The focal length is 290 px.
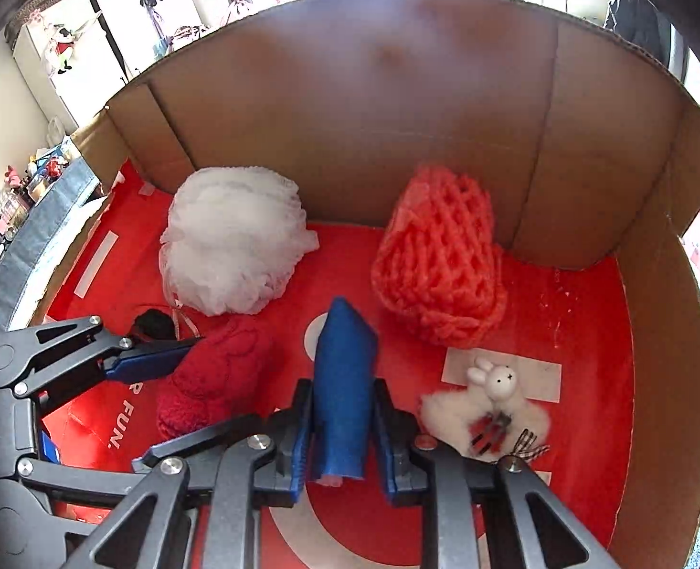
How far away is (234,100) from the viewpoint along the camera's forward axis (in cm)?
12.2

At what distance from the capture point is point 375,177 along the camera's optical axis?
145mm

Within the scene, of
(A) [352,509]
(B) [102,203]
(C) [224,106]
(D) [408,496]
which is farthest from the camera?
(B) [102,203]

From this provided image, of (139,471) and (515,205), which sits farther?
(515,205)

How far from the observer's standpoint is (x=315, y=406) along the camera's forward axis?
0.328ft

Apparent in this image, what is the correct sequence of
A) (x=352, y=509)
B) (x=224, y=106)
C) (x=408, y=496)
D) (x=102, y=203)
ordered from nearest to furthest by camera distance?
1. (x=408, y=496)
2. (x=352, y=509)
3. (x=224, y=106)
4. (x=102, y=203)

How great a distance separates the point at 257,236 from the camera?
0.129 metres

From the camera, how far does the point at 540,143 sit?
9.4 centimetres

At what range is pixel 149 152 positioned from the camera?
0.168m

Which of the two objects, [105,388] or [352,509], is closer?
[352,509]

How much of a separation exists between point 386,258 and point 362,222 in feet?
0.192

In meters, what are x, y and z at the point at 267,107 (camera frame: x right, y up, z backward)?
(-0.040, 0.089, -0.123)

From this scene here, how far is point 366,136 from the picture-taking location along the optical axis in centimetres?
12.5

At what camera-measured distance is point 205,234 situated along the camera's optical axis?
0.416 ft

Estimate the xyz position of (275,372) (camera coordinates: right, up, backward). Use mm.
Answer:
(-37, -44, -138)

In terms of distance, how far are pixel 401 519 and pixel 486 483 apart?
58 millimetres

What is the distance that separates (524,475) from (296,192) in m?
0.160

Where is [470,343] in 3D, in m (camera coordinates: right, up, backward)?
(0.048, -0.023, -0.108)

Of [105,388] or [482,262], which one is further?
[105,388]

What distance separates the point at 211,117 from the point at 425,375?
0.179 m

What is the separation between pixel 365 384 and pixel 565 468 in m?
0.108

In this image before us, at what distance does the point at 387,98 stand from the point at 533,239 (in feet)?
0.345

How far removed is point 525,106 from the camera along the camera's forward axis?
0.278 feet
